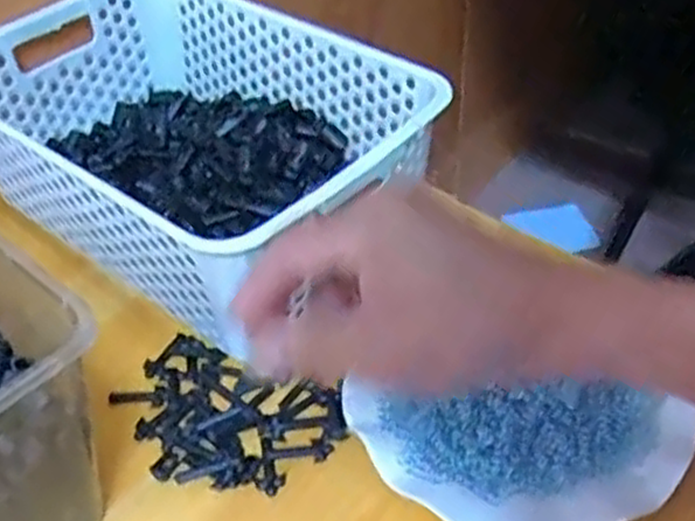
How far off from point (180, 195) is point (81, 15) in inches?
6.52

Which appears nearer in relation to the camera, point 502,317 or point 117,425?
point 502,317

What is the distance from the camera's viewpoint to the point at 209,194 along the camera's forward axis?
1.919 feet

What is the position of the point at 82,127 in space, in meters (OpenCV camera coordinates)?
(-0.208, -0.104, 0.661)

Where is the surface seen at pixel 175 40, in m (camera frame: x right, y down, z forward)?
(-0.138, -0.177, 0.672)

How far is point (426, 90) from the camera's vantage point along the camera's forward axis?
0.529 meters

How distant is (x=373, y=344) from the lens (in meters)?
0.322

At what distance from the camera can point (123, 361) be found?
513 millimetres

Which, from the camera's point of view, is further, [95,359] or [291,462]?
[95,359]

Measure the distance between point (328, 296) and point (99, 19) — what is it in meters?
0.421

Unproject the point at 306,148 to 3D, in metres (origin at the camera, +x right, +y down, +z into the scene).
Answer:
(-0.028, -0.078, 0.586)

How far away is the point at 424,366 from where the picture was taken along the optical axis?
0.320 metres

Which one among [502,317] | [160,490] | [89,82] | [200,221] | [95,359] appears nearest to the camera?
[502,317]

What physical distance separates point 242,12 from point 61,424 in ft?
1.161

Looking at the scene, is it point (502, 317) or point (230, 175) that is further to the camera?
point (230, 175)

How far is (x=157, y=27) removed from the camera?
0.669 metres

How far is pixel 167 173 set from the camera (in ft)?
2.011

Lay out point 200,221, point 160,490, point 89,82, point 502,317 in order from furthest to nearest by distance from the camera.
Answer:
point 89,82, point 200,221, point 160,490, point 502,317

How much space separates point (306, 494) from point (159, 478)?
3.14 inches

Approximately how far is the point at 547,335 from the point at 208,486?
0.221 metres

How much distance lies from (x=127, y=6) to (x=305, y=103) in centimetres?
16.8

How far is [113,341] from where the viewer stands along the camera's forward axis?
52.0cm

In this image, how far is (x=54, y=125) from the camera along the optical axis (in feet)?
2.117
